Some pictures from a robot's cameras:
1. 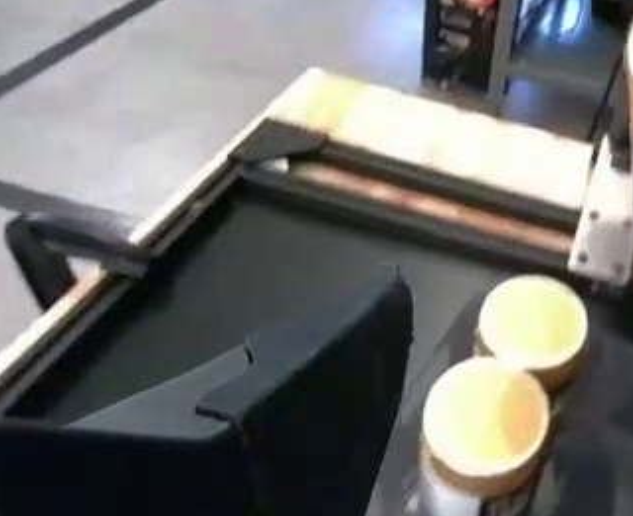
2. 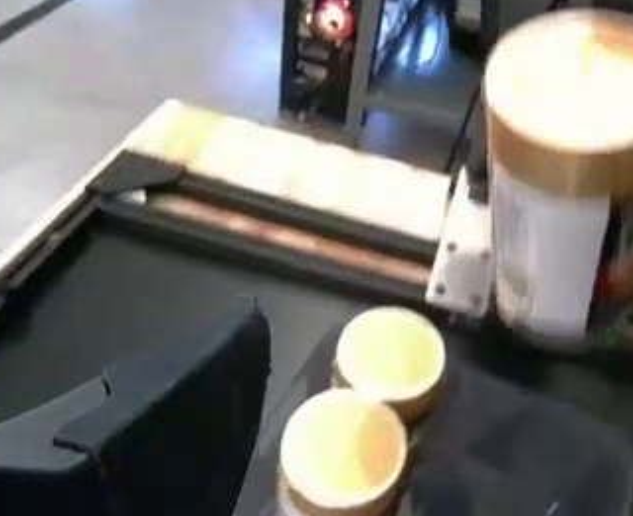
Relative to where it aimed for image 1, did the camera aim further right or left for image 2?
Right
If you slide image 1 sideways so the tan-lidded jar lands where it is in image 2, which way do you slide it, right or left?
Left
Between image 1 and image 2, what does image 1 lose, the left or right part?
Right
